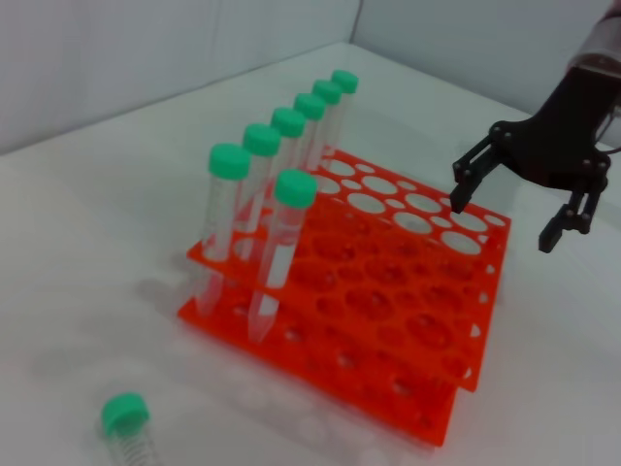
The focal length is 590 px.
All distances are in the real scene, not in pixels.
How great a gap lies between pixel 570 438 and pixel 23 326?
33.0 centimetres

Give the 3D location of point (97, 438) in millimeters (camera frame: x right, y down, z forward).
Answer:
(-99, 98, 288)

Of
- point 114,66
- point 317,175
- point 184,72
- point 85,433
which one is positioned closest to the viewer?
point 85,433

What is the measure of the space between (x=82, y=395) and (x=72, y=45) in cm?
29.9

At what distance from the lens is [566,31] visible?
830 millimetres

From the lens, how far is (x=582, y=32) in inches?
32.30

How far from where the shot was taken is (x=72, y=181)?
17.87 inches

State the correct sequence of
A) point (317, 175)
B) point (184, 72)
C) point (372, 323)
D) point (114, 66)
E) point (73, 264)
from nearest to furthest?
point (372, 323), point (73, 264), point (317, 175), point (114, 66), point (184, 72)

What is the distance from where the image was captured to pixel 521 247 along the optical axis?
55.2 cm

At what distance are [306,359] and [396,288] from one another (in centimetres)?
7.0

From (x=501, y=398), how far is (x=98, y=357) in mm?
248

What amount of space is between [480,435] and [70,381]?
233 millimetres

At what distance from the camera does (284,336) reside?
0.37 meters

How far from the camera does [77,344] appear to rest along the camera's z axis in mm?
330

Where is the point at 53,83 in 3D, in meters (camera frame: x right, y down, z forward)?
(-0.200, -0.121, 0.478)

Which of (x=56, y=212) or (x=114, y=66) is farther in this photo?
(x=114, y=66)

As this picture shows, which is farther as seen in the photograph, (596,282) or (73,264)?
(596,282)

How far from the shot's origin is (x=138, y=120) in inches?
22.02

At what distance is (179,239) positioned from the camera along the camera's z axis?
43.0cm

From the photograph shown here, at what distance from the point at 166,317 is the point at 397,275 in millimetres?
147

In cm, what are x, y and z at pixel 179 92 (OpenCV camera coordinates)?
(-13.2, -15.2, 63.1)

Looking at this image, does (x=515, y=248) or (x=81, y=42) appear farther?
(x=515, y=248)

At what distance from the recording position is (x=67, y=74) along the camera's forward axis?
485mm
